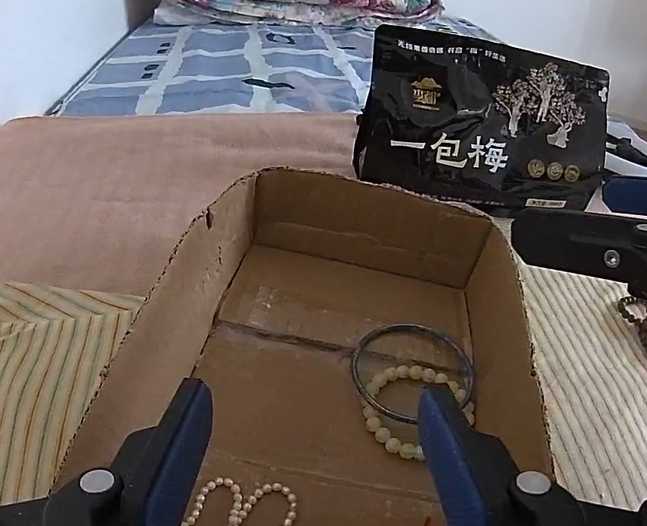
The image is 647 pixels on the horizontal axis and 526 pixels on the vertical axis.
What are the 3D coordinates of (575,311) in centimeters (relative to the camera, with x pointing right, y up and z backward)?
(19.2, -3.6, -31.9)

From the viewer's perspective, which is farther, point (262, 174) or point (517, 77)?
point (517, 77)

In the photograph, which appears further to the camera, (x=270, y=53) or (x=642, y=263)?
(x=270, y=53)

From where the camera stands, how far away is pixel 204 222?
25.2 centimetres

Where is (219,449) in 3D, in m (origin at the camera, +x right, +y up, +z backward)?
(-0.049, -0.089, -0.208)

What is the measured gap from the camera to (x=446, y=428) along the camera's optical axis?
0.309ft

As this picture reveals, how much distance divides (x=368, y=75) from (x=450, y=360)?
22.93 inches

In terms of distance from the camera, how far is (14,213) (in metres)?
0.34

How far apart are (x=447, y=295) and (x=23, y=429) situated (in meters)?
0.28

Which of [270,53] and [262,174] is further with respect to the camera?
[270,53]

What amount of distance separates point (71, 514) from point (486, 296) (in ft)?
0.85

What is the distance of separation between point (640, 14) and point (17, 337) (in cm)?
228.3

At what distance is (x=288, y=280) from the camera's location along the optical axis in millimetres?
302

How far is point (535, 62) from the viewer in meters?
0.35

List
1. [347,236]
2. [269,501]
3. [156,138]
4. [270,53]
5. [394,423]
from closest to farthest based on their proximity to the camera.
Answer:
[269,501] → [394,423] → [347,236] → [156,138] → [270,53]

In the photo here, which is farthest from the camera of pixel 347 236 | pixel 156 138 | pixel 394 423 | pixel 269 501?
pixel 156 138

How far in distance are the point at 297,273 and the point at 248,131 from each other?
0.23m

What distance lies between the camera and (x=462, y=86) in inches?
14.45

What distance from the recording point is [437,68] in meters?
0.36

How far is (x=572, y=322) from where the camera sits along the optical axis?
310mm

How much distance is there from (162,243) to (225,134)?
18.6 centimetres

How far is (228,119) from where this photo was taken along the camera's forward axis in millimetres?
493

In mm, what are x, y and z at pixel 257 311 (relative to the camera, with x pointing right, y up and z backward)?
(-39, -29, -277)
